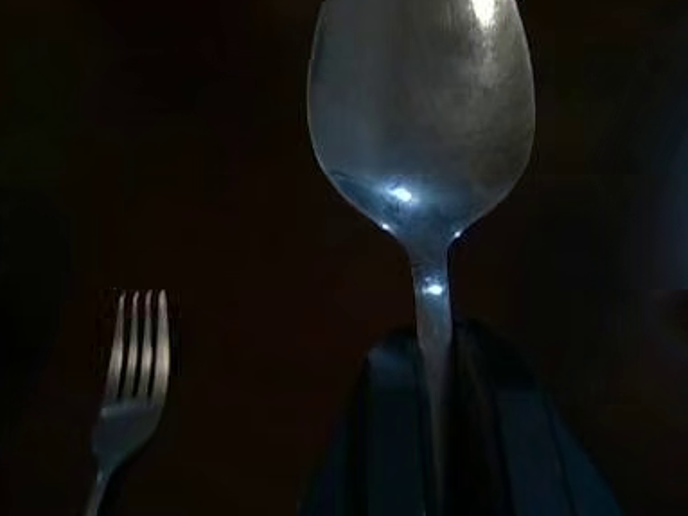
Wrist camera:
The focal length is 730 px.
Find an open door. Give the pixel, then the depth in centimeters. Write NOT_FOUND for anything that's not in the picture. NOT_FOUND
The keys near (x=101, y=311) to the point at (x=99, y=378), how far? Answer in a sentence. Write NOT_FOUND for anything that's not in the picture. NOT_FOUND
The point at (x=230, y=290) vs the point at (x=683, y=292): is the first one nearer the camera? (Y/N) N.
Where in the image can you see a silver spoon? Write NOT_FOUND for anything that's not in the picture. (x=419, y=80)
